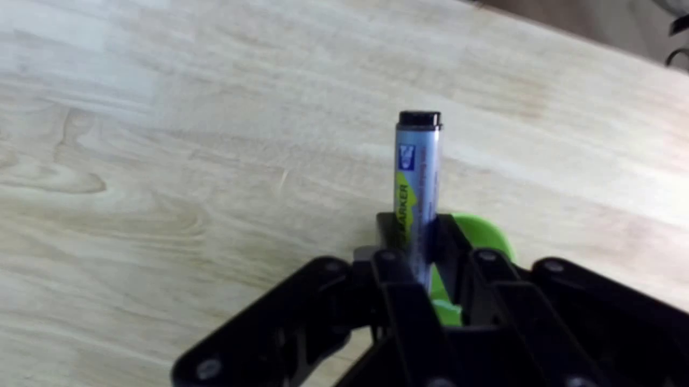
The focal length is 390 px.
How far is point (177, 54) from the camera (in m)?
0.348
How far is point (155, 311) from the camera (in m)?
0.357
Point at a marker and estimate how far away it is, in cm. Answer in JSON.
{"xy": [417, 133], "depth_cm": 15.1}
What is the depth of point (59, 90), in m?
0.344
